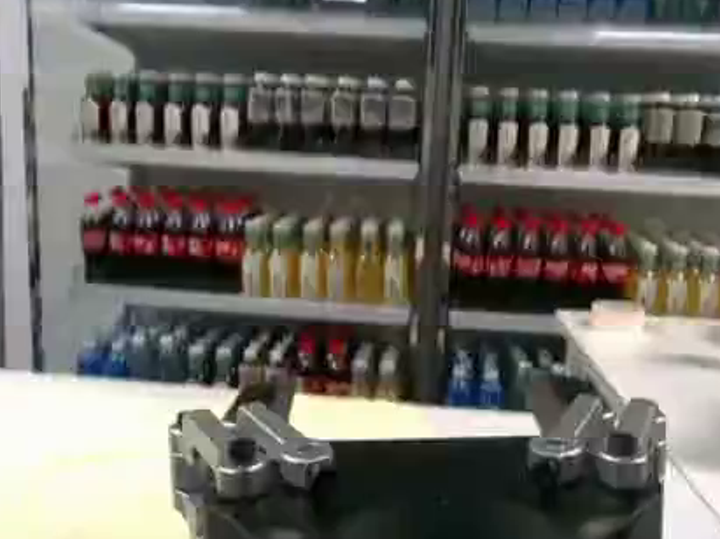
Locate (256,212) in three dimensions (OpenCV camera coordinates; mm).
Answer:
(-284, -158, 1635)

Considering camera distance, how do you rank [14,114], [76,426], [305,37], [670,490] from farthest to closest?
[14,114] → [305,37] → [76,426] → [670,490]

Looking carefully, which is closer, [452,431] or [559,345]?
[452,431]

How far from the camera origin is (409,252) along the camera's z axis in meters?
1.466

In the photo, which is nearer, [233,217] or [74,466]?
[74,466]

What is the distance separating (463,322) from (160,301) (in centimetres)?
77.1

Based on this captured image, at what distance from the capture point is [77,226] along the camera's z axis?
1583mm

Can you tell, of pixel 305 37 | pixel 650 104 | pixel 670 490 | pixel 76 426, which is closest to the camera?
pixel 670 490

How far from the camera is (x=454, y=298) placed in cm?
144.4

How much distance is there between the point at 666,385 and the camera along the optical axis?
808 mm

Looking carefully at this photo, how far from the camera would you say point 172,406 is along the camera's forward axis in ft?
2.217

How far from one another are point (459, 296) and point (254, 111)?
27.44 inches

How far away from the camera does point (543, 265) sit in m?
1.410

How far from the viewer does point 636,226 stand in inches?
64.63

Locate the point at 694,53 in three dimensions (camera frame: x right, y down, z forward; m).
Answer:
(0.850, -0.549, 1.406)

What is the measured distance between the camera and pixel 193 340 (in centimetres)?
162.8

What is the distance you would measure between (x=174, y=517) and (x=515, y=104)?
4.070ft

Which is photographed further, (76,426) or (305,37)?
(305,37)

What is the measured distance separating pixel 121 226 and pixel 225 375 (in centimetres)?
46.8

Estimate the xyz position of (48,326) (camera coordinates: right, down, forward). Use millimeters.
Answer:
(-811, 148, 1562)

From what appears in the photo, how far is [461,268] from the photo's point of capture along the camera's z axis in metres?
1.420

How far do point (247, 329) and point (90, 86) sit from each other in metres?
0.769

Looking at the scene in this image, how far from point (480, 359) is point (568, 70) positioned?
0.851 meters
